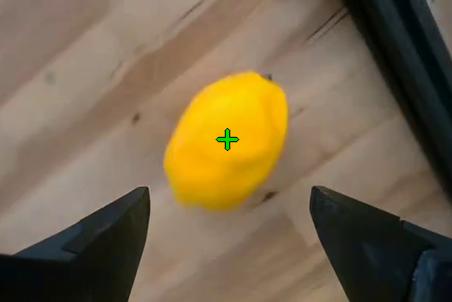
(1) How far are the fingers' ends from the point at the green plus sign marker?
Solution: 2.4 cm.
